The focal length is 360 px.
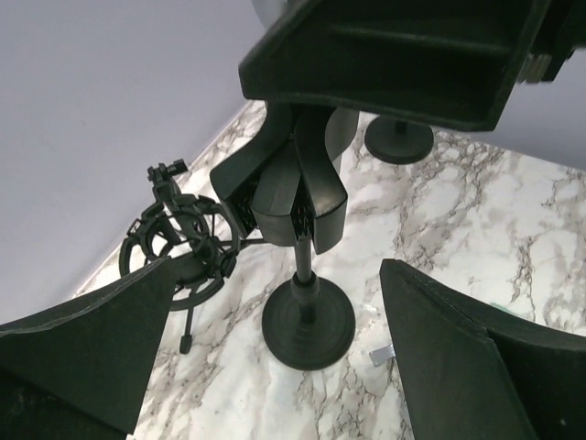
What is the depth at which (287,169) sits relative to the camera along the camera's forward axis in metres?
0.13

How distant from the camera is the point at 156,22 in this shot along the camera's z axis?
0.45 meters

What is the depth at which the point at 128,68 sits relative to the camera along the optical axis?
0.44 meters

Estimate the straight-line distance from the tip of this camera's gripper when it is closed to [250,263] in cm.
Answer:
34.2

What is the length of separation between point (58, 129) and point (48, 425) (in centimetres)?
41.2

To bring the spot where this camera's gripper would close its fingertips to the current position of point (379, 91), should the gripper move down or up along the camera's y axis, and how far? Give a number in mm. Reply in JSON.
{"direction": "up", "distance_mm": 61}

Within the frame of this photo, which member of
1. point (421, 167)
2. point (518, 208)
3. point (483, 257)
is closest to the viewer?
point (483, 257)

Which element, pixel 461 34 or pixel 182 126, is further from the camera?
pixel 182 126

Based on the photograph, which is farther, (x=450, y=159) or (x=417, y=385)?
(x=450, y=159)

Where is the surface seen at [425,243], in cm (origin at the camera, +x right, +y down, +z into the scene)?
(17.4, 2.5, 48.0)

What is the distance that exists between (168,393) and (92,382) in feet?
1.18

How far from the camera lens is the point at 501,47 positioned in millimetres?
86

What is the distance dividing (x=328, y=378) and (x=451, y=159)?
380mm

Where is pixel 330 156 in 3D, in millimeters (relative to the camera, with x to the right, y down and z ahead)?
(15, -29, 153)

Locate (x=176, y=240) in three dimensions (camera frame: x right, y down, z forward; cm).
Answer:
(-9.7, 1.3, 29.1)

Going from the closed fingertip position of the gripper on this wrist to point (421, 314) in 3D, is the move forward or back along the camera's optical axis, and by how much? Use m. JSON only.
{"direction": "back", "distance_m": 0.048}

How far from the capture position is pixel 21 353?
6.5 centimetres

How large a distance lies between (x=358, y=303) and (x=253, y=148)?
0.34 metres

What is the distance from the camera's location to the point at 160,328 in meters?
0.13

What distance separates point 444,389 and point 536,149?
62.3cm

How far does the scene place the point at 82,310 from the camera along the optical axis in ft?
0.30

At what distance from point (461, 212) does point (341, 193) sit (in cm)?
43.3

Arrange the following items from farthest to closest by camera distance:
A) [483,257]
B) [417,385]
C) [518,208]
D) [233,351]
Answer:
[518,208] → [483,257] → [233,351] → [417,385]

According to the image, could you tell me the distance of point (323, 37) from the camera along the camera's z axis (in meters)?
0.10

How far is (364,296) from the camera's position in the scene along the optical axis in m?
0.45

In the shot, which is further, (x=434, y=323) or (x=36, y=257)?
(x=36, y=257)

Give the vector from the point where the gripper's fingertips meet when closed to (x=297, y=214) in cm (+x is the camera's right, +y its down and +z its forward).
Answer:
(0.7, -2.3, -1.7)
